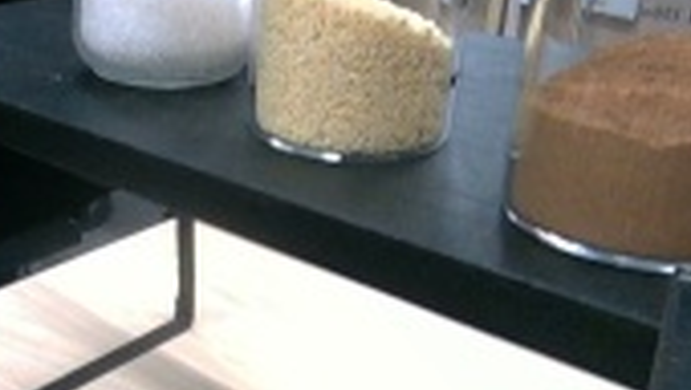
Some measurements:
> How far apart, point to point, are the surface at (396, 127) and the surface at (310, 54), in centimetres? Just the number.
3.0
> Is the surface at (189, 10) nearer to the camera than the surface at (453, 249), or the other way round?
surface at (453, 249)
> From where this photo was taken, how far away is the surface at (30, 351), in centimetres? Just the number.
51.9
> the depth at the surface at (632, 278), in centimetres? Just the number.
19.8
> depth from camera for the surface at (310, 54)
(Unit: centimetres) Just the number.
23.8
